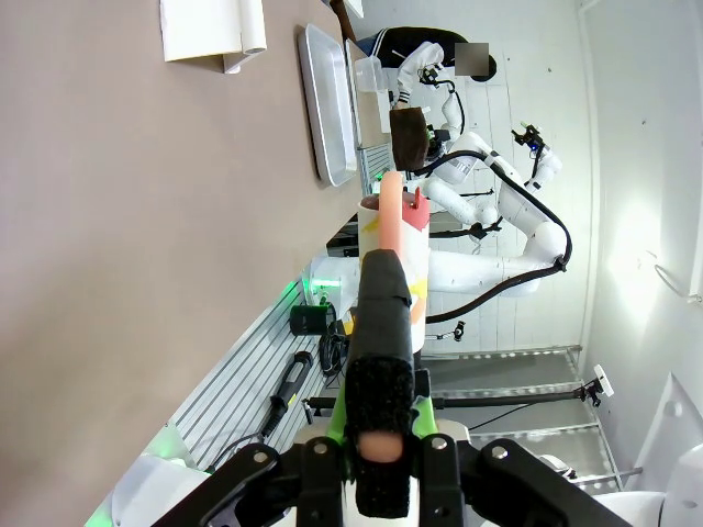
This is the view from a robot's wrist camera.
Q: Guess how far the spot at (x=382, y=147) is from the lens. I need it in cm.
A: 274.5 cm
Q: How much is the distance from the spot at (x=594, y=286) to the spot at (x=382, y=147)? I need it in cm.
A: 281.0 cm
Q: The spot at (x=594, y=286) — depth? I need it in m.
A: 3.749 m
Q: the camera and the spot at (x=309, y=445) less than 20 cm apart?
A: Yes
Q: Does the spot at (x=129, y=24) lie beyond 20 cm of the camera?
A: Yes
